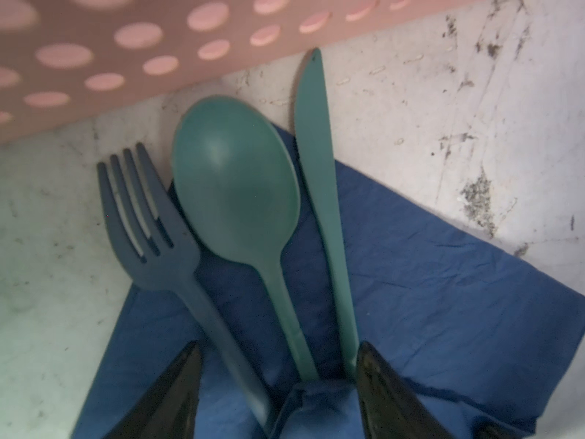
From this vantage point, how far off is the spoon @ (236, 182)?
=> The spoon @ (236, 182) lies at roughly 8.1 cm from the camera.
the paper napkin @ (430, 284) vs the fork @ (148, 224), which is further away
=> Of the paper napkin @ (430, 284) and the fork @ (148, 224), the more remote from the camera is the paper napkin.
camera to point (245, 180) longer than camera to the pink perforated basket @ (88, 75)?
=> Yes.
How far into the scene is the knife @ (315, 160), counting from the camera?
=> The knife @ (315, 160) is at a depth of 9.5 cm.
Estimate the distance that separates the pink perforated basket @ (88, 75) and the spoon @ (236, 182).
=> The 3D distance between the pink perforated basket @ (88, 75) and the spoon @ (236, 182) comes to 4.4 cm.
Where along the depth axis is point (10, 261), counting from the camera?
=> The camera is separated from point (10, 261) by 8.2 cm.
